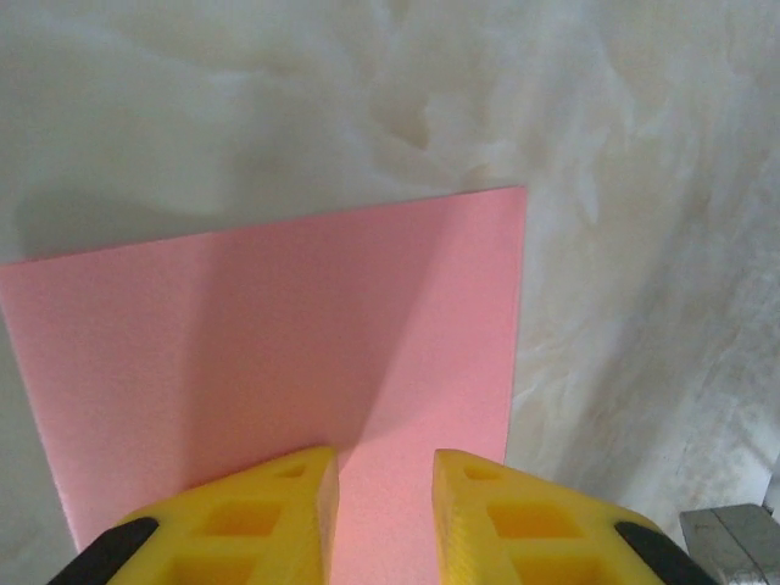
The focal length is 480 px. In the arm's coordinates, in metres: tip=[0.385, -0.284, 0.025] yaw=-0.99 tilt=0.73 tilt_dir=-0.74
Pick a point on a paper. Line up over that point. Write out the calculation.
Paper: pixel (185, 360)
Spot straight below the gripper: (361, 453)
Gap right in the image ≈ -0.033 m
Gap up in the image ≈ 0.030 m
Image right, in the arm's axes = (cos(yaw), sin(yaw)) = (cos(-0.99), sin(-0.99)) = (0.549, -0.836)
Image up, in the arm's axes = (-sin(yaw), cos(yaw)) = (0.836, 0.549)
Move = gap right * image right + gap up * image up = -0.033 * (0.549, -0.836) + 0.030 * (0.836, 0.549) = (0.007, 0.044) m
New position = tip + move = (0.385, -0.284) + (0.007, 0.044) = (0.392, -0.240) m
Distance to move = sqrt(0.007^2 + 0.044^2) = 0.045 m
Already lined up (within 0.02 m)? 0.045 >= 0.02, so no
